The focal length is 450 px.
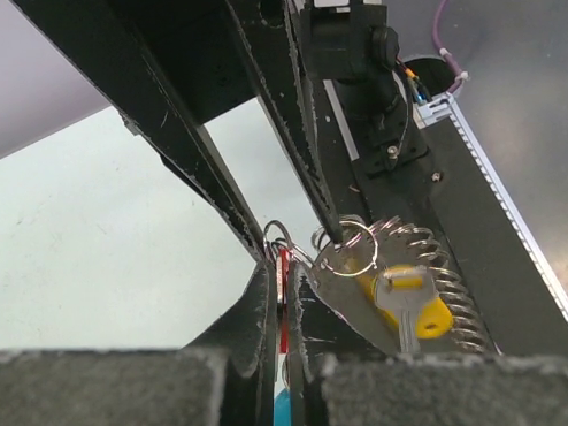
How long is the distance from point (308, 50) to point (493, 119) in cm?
20.9

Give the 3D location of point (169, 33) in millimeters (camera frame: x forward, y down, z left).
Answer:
(144, -57, 37)

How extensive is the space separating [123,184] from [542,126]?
1.748ft

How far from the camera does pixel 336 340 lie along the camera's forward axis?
84 mm

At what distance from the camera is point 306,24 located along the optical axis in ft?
1.403

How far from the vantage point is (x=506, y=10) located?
0.540m

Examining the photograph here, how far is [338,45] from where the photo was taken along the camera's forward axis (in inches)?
16.48

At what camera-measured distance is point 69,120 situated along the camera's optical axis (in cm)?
86.8

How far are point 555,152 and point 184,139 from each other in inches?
15.98

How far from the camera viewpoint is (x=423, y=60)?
0.547m

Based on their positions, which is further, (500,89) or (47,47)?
(47,47)

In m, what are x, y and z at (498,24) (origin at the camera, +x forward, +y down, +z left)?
(0.533, -0.225, -0.256)

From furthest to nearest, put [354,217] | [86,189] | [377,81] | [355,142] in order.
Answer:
1. [86,189]
2. [355,142]
3. [377,81]
4. [354,217]

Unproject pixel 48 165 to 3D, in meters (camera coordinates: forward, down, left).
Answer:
(0.749, -0.079, 0.392)

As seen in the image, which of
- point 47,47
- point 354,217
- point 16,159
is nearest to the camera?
point 354,217

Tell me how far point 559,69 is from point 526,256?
0.223 m

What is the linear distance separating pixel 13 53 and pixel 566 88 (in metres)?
0.803

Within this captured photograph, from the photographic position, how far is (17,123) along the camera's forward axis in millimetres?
855

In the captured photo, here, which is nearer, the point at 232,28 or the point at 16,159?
the point at 232,28

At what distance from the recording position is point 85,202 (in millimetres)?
663

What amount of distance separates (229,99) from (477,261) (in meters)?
0.314

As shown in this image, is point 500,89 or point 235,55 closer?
point 235,55

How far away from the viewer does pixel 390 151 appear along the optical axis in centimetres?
48.3
